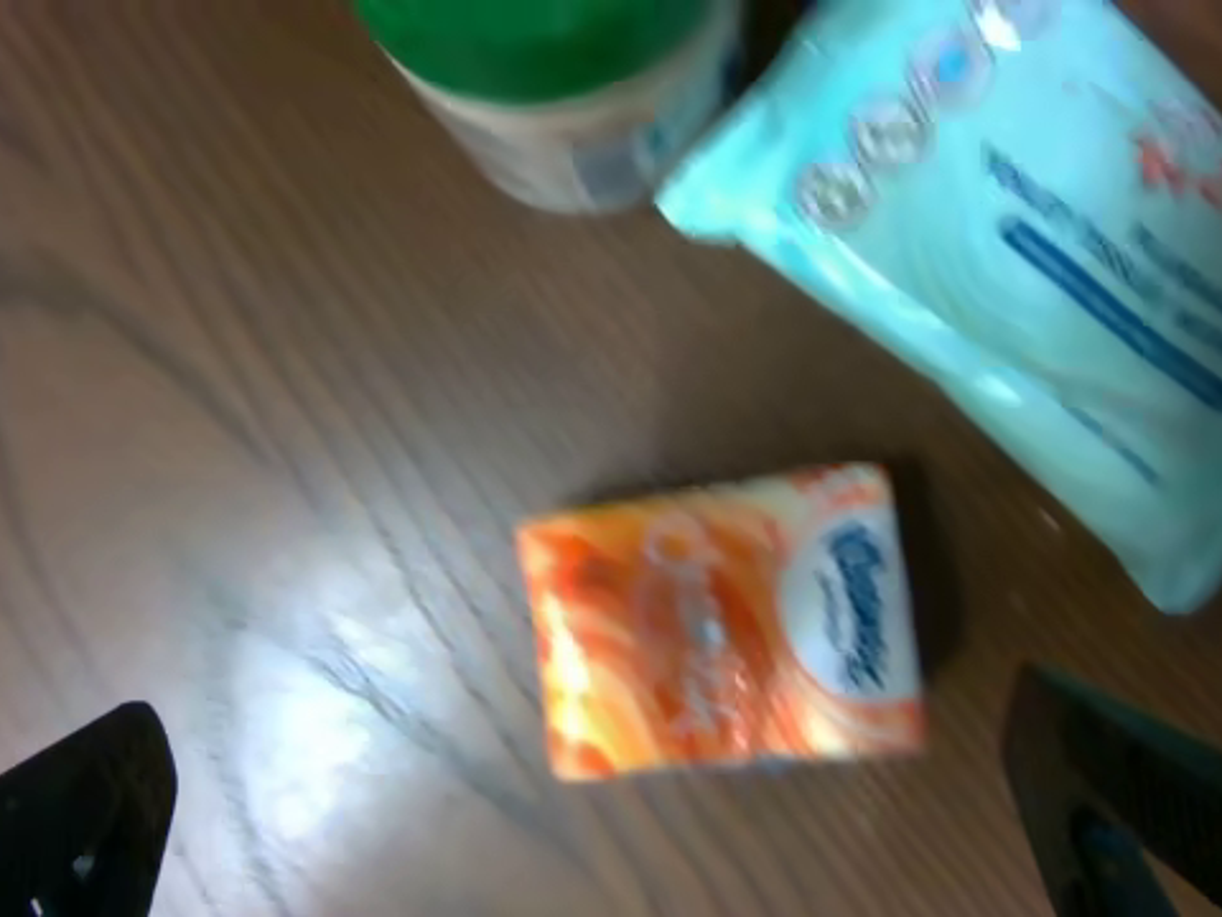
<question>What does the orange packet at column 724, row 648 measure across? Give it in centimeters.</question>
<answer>My estimate is 7.1 centimeters.</answer>
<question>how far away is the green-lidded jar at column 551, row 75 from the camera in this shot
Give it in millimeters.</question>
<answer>Estimated at 119 millimeters.</answer>
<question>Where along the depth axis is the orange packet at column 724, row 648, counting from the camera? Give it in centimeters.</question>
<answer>The camera is 15.6 centimeters from the orange packet at column 724, row 648.</answer>
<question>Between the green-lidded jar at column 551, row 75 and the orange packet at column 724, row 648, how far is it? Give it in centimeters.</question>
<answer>I'd say 10.3 centimeters.</answer>
